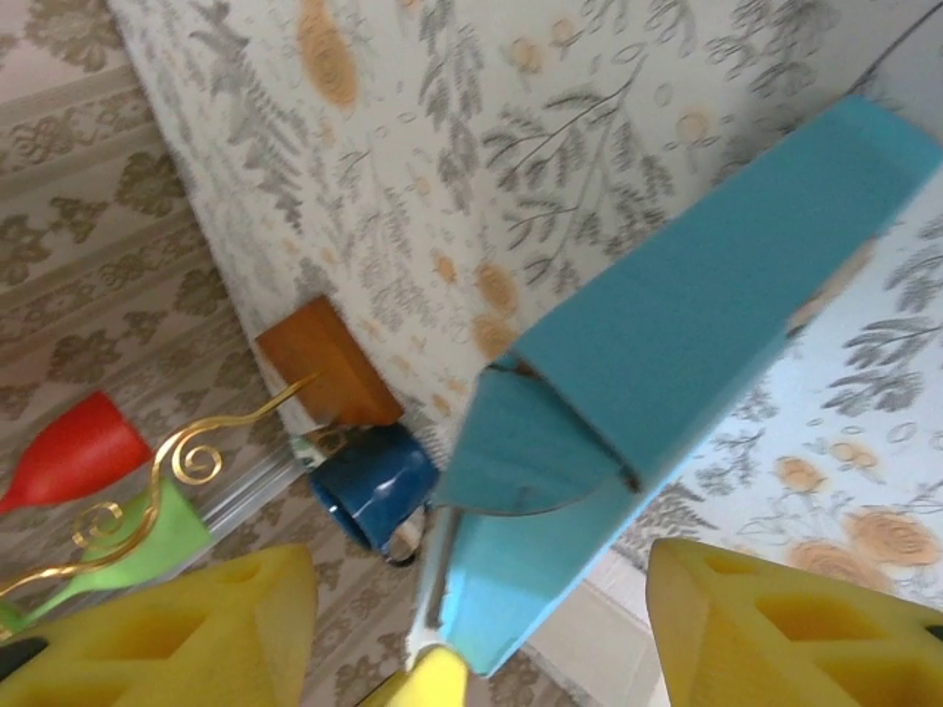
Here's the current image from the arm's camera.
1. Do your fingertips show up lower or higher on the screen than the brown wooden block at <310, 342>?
The fingertips are lower in the image.
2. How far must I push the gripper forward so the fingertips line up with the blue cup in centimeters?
Around 32.4 centimetres forward.
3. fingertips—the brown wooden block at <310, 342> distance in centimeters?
It's 43.6 centimetres.
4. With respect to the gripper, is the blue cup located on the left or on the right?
The answer is left.
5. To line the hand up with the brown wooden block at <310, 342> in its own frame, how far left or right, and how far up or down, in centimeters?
Go 14.3 centimetres left and 13.2 centimetres down.
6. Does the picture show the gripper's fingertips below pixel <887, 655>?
No.
